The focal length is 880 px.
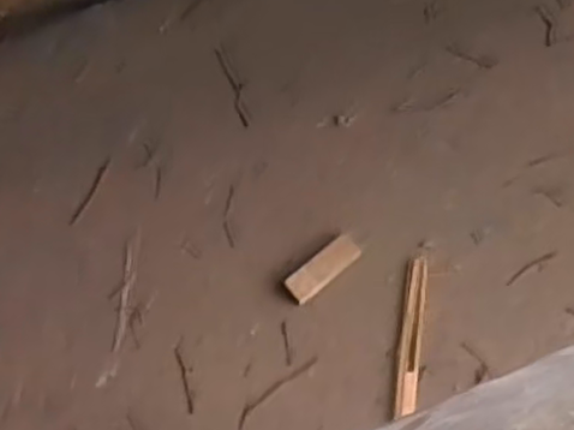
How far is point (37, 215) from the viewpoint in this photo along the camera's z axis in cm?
124.8

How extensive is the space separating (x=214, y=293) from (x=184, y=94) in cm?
28.9

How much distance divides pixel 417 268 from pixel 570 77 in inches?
13.89

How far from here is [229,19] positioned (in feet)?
4.224

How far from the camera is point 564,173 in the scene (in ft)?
3.959

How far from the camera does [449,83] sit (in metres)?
1.251

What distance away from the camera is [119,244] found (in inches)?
48.45

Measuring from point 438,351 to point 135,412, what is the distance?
422mm

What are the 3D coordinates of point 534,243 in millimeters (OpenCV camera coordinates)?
(340, 39, 1185)

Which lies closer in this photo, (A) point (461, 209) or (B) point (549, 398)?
(B) point (549, 398)

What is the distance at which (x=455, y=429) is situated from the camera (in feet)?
1.231

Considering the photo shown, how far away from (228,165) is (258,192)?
0.196 feet

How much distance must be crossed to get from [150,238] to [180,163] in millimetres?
113

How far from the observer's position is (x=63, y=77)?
4.167ft

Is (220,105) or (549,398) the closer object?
(549,398)

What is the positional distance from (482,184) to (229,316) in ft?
1.290

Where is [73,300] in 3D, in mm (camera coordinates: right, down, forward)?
(-295, 120, 1223)

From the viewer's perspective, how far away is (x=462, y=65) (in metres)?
1.259

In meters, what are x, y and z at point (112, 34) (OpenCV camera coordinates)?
(-0.251, -0.259, 1.291)

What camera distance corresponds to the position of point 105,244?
1235mm

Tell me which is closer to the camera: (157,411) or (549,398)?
(549,398)
